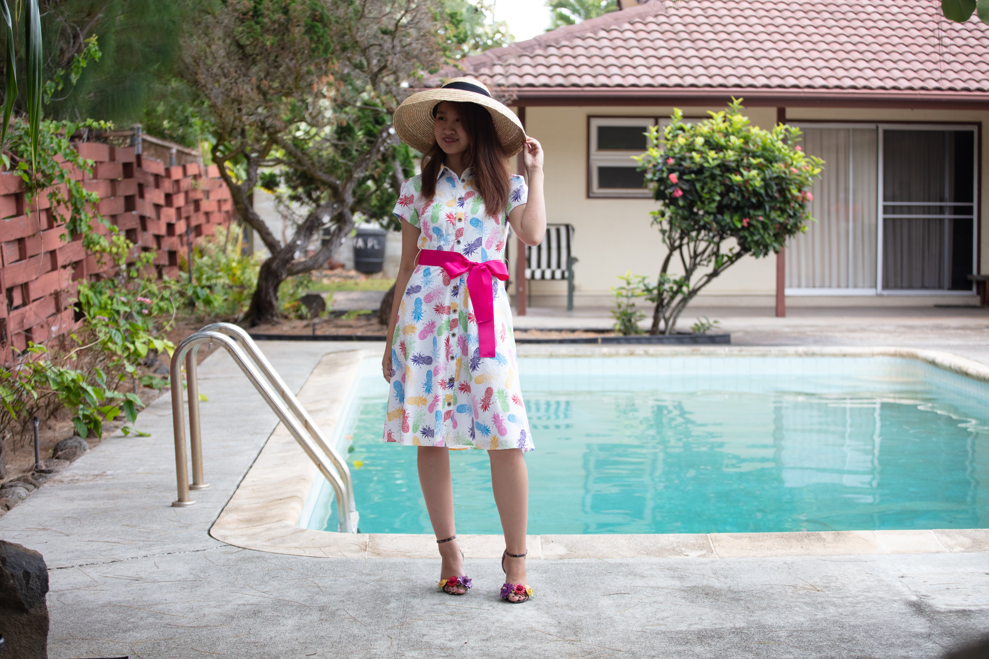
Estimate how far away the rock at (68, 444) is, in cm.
410.2
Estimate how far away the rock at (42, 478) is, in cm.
368.0
